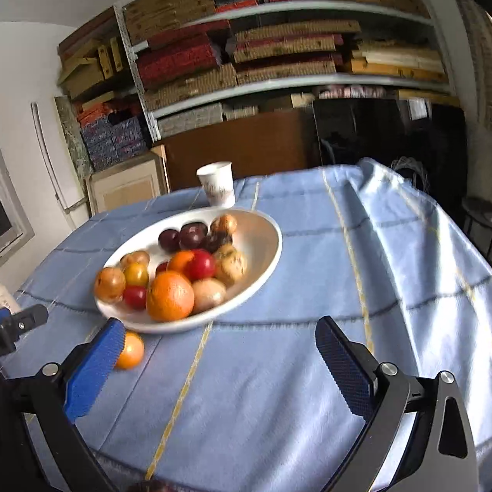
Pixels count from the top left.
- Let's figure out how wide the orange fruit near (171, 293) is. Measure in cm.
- About 4.2 cm across.
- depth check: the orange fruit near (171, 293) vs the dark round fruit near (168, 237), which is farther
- Farther: the dark round fruit
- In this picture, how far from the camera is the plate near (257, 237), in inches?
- 13.1 in.
